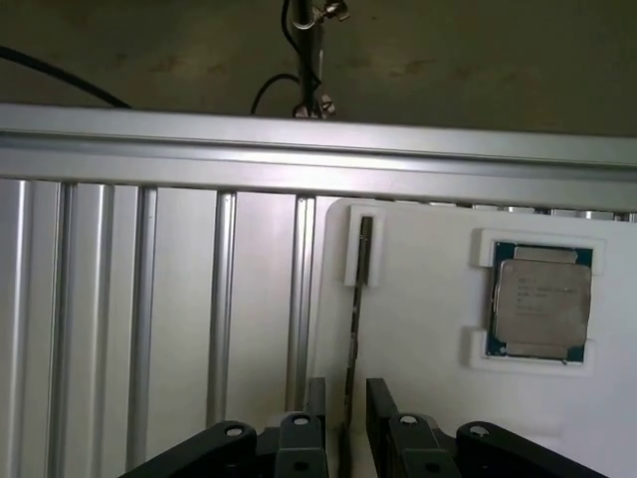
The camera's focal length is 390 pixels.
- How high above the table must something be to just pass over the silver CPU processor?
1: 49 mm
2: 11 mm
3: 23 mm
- 3
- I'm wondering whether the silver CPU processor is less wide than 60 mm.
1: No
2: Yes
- 2
